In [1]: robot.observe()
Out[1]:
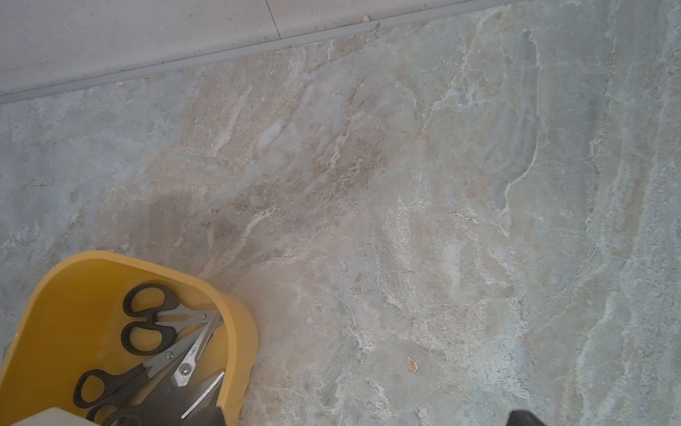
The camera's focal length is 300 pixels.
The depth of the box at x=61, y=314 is 25.2 cm.
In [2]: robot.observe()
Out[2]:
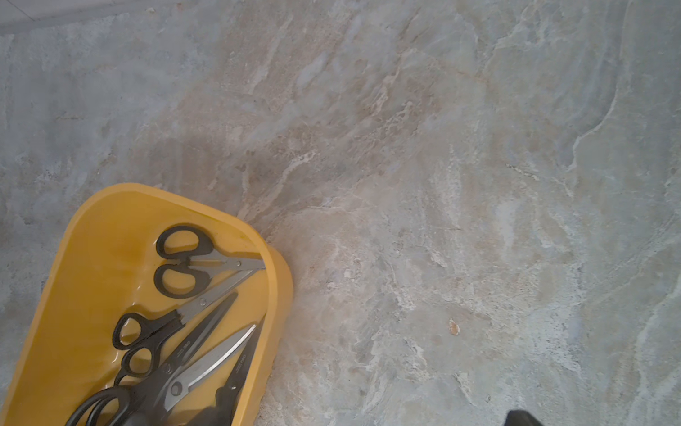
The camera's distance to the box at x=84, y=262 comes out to 24.3 cm.
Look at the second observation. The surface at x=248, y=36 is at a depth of 31.5 cm.
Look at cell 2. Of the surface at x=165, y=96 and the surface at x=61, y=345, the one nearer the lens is the surface at x=61, y=345.
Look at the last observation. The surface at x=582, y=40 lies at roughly 24.4 cm from the camera.
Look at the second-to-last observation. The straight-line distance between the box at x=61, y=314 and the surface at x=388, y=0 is 39.8 cm.
